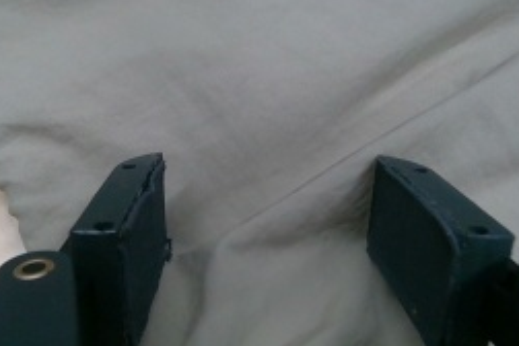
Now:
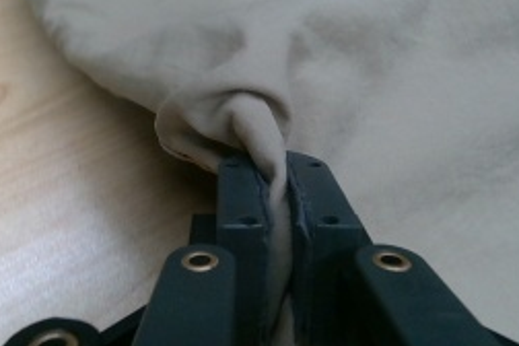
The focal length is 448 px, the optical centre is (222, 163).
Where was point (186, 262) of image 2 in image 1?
on the gripper
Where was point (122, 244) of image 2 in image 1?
out of view
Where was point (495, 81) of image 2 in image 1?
out of view
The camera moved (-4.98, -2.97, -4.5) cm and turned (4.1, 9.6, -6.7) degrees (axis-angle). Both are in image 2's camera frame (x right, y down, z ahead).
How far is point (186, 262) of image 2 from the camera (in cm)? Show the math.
In image 1: it moves with the camera, so can't triangulate
Depth by eye ≈ 7.1 cm
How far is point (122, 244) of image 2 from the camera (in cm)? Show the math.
In image 1: out of view, so can't triangulate
Depth by eye ≈ 15.3 cm
